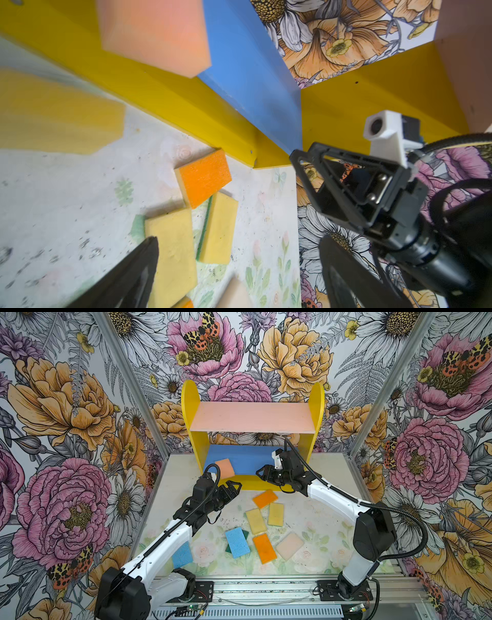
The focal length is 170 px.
<question>lateral offset of the peach sponge seen at 154,35 from the gripper fingers?
A: left by 5.4 cm
B: right by 5.4 cm</question>
<answer>A</answer>
<question>What lateral and vertical jog brings the TCP onto the line toward the small yellow sponge seen at 53,117?
A: right by 12.1 cm; up by 5.3 cm
B: right by 12.1 cm; down by 5.3 cm
C: left by 12.1 cm; up by 5.3 cm
D: left by 12.1 cm; down by 5.3 cm</question>
<answer>C</answer>
<question>Forward distance along the gripper's axis, fingertips to the small yellow sponge seen at 53,117?
A: 3.2 cm
B: 1.3 cm
C: 5.0 cm
D: 2.0 cm</question>
<answer>C</answer>
<question>How far up or down in the gripper frame must the TCP shift to be aligned with the peach sponge seen at 154,35?
A: down by 9.9 cm
B: up by 9.9 cm</question>
<answer>B</answer>
<question>How far forward along the gripper's axis does the peach sponge seen at 154,35 sit relative to the gripper's fingertips?
A: 2.4 cm
B: 7.1 cm
C: 12.3 cm
D: 4.1 cm</question>
<answer>B</answer>
